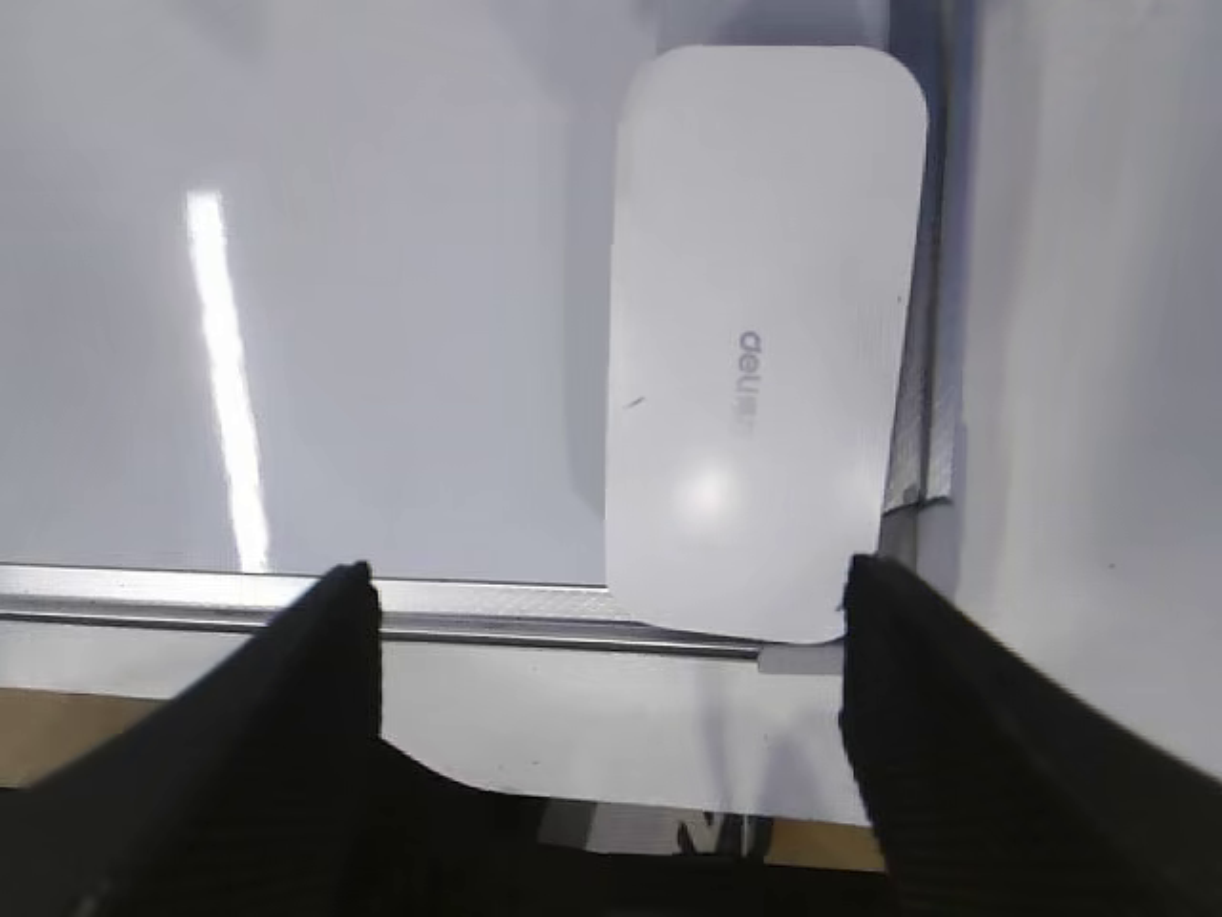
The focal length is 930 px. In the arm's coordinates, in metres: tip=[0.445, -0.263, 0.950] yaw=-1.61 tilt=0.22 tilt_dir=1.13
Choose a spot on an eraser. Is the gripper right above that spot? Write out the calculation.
Eraser: pixel (764, 363)
Going straight down, the gripper lands at: (684, 397)
Error right in the picture ≈ 0.017 m
Error up in the picture ≈ 0.009 m
Picture right, in the arm's axes = (cos(yaw), sin(yaw)) = (cos(-1.61), sin(-1.61)) = (-0.039, -0.999)
Picture up, in the arm's axes = (-sin(yaw), cos(yaw)) = (0.999, -0.039)
Move = error right × picture right + error up × picture up = 0.017 × (-0.039, -0.999) + 0.009 × (0.999, -0.039) = (0.008, -0.017) m
Goal = tip + move = (0.445, -0.263) + (0.008, -0.017) = (0.453, -0.280) m
Distance to move = √(0.008² + (-0.017)²) = 0.019 m
Lined up (within 0.02 m)? 0.019 < 0.02, so yes
